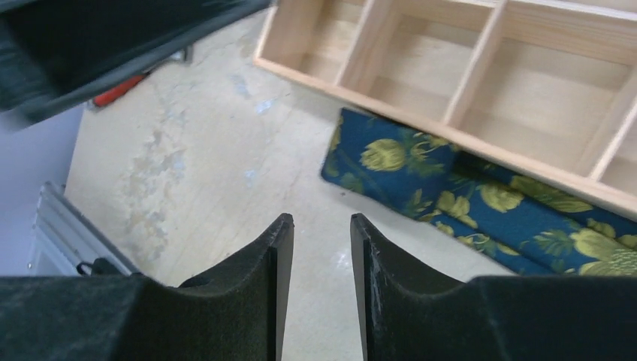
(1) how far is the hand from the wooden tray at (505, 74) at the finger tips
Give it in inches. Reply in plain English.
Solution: Straight-line range from the fingertips to the wooden tray: 6.5 in.
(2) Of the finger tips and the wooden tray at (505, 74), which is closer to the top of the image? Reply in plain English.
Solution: The wooden tray at (505, 74) is nearer the top of the image than the finger tips.
